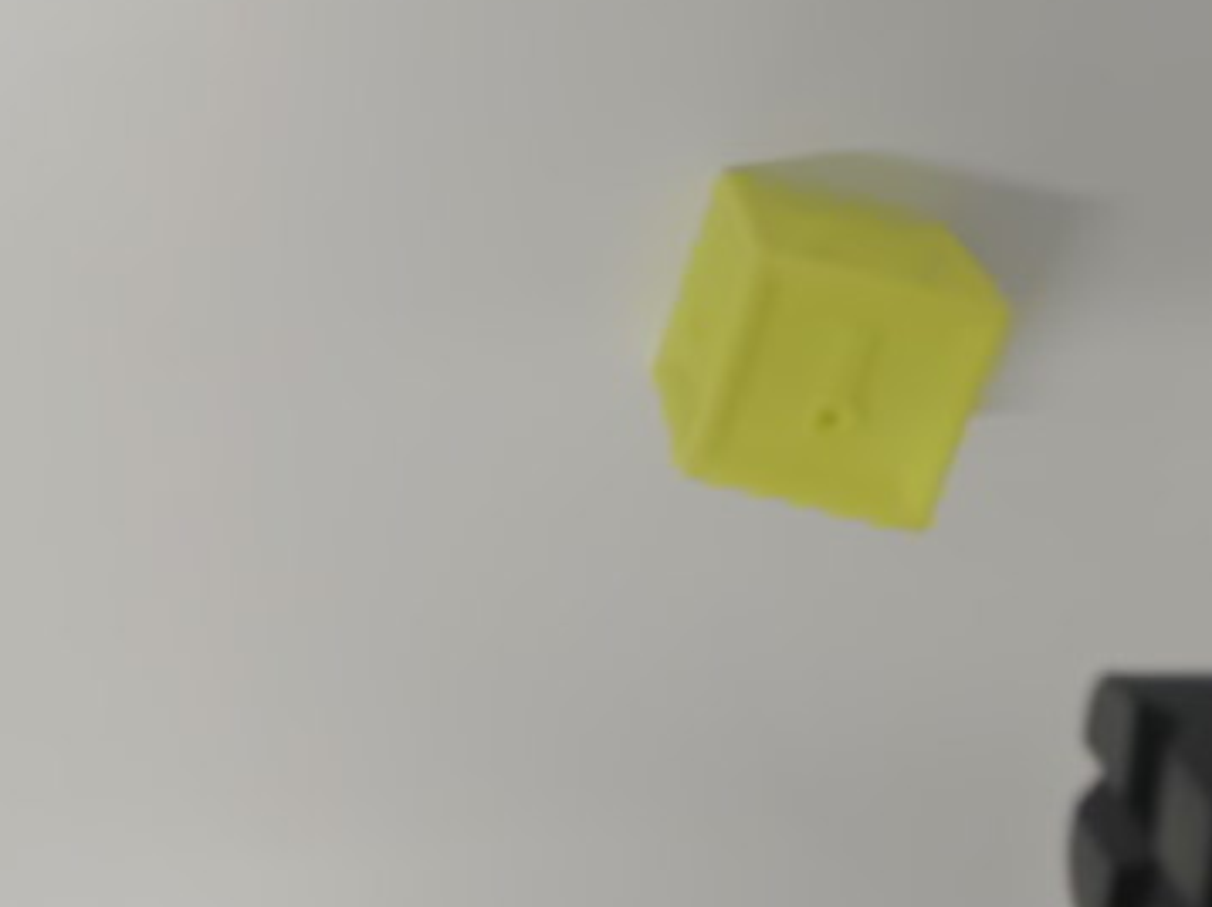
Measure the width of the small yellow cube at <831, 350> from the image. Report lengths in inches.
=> 2.7 inches
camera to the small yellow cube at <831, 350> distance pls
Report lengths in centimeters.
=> 35.2 centimeters
